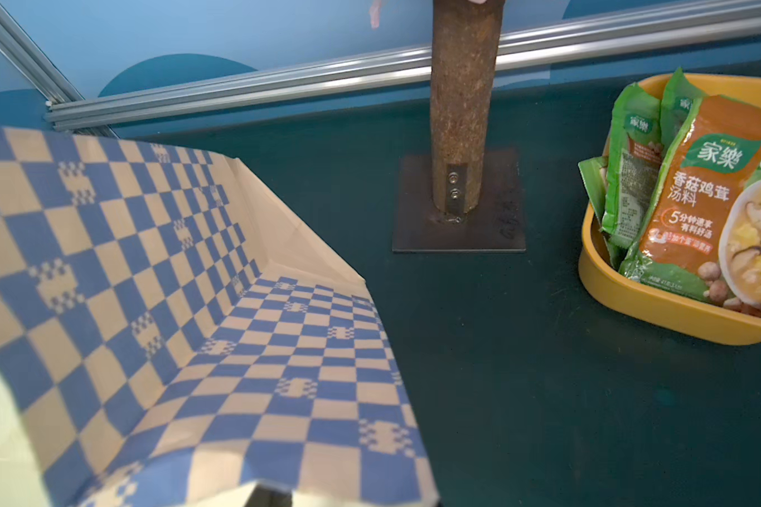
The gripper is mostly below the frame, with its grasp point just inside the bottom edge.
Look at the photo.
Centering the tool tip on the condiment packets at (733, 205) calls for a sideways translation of 31.1 centimeters right.
